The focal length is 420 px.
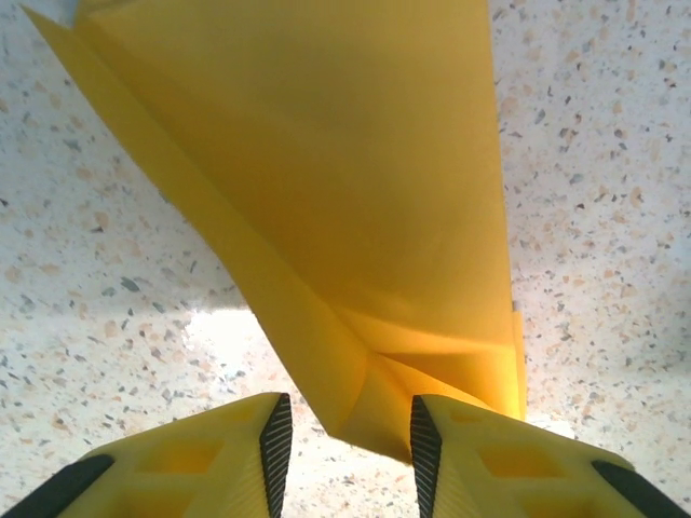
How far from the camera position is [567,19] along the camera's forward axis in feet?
0.321

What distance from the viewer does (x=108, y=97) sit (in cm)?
9.4

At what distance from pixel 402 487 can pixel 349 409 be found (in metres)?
0.047

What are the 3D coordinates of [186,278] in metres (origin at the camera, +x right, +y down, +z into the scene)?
(-0.042, 0.005, 0.111)

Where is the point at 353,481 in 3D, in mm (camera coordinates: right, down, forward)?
(3, 77, 144)

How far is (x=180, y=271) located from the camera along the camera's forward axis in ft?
0.361

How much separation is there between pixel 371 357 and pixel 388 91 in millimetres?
75

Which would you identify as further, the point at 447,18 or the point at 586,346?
the point at 586,346

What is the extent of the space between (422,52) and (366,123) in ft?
0.067

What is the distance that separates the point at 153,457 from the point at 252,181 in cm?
6.4

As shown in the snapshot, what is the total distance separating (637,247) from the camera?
0.122 m

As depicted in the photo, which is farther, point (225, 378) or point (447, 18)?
point (225, 378)

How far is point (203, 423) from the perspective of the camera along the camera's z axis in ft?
0.242

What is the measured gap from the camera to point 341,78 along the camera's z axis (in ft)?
0.319

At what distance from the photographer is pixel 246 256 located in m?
0.111

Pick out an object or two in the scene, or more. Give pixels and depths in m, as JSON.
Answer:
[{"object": "paper plane", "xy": [356, 206], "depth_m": 0.109}]

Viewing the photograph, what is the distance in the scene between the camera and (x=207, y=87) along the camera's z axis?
0.095 m

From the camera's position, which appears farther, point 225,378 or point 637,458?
point 637,458
